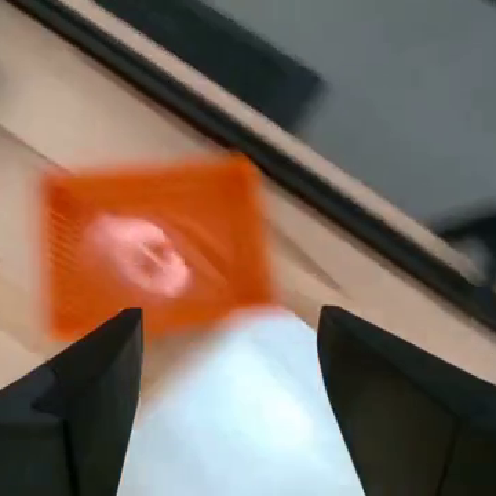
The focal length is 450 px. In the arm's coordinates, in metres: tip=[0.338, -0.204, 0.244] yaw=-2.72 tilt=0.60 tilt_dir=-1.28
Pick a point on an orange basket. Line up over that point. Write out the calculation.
Orange basket: pixel (155, 233)
Going straight down, the gripper lands at: (171, 348)
Offset right in the picture ≈ -0.016 m
Offset up in the picture ≈ 0.092 m
Picture right, in the arm's axes = (cos(yaw), sin(yaw)) = (cos(-2.72), sin(-2.72)) = (-0.912, -0.409)
Picture up, in the arm's axes = (-sin(yaw), cos(yaw)) = (0.409, -0.912)
Move = offset right * picture right + offset up * picture up = -0.016 * (-0.912, -0.409) + 0.092 * (0.409, -0.912) = (0.052, -0.077) m
Target = tip + move = (0.338, -0.204) + (0.052, -0.077) = (0.390, -0.281) m
Distance to move = sqrt(0.052^2 + (-0.077)^2) = 0.093 m
Lined up to begin with (within 0.02 m)? 0.093 >= 0.02, so no
